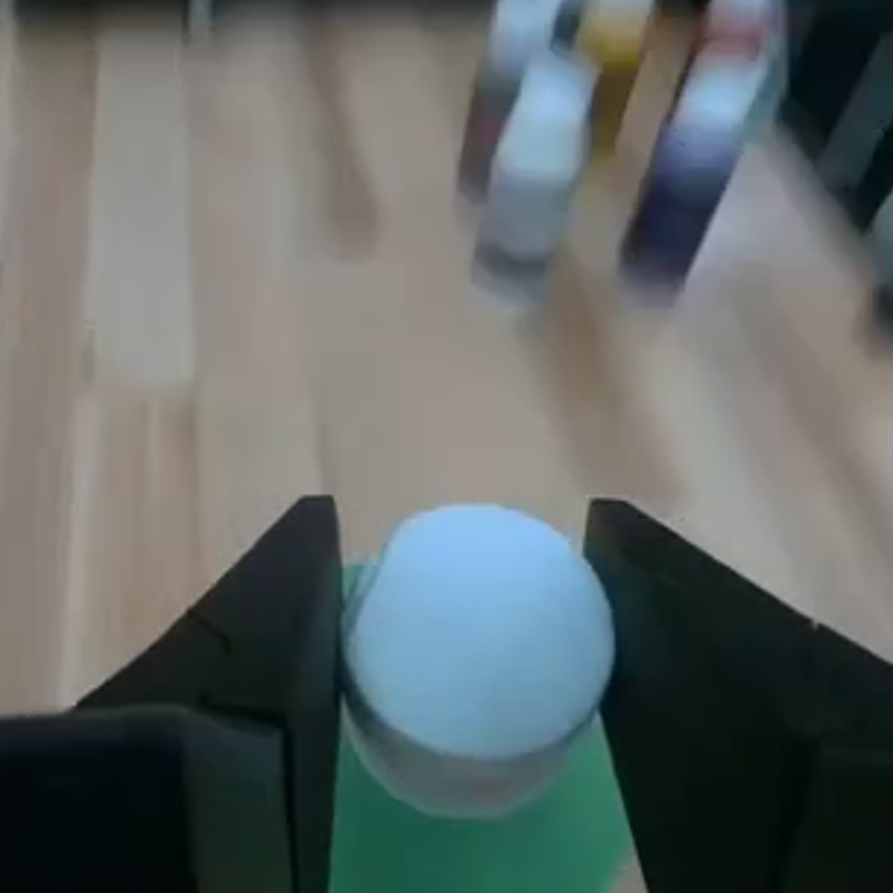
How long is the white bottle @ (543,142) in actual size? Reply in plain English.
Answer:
The longest measurement of the white bottle @ (543,142) is around 3.7 in.
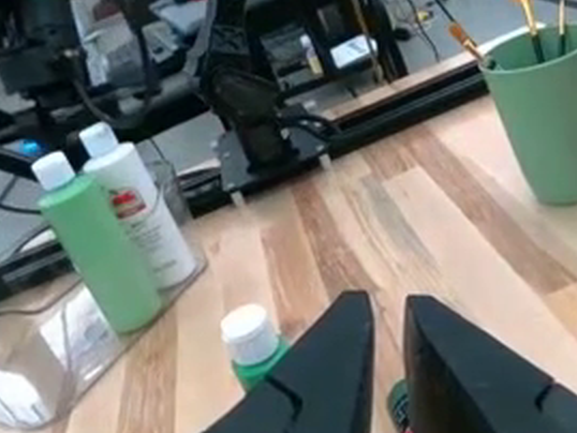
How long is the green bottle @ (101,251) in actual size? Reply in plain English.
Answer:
The longest measurement of the green bottle @ (101,251) is around 6.7 in.
